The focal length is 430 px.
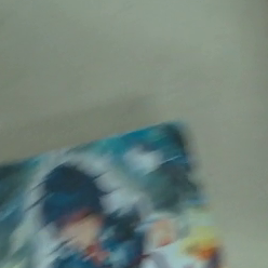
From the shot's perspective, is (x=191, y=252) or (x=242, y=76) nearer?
(x=191, y=252)

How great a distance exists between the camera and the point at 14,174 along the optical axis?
0.16 meters

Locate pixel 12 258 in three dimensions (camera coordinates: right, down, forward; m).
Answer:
(-0.046, 0.047, 0.155)

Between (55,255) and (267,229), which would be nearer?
(55,255)

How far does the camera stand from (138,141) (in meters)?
0.19

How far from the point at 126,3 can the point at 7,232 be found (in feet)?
0.45

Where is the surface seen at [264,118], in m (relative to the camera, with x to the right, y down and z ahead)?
(0.077, -0.009, 0.258)

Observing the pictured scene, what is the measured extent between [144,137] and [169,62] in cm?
6.1

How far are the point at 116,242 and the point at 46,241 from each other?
0.098 ft

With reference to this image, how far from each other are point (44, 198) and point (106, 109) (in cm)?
6.0

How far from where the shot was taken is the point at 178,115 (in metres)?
0.23

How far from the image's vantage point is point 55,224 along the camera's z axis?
0.17m

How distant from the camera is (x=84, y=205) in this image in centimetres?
17.3

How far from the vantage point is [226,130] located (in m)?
0.24

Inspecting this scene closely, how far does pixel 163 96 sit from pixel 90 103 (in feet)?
0.14

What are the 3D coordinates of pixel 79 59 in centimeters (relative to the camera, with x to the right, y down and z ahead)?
(-2.7, -3.6, 20.8)

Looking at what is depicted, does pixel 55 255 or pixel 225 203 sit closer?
pixel 55 255

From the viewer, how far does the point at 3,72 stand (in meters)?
0.19

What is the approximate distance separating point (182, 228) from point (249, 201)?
0.06 metres

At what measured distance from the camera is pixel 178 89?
0.764 feet

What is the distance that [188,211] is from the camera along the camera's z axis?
193 mm
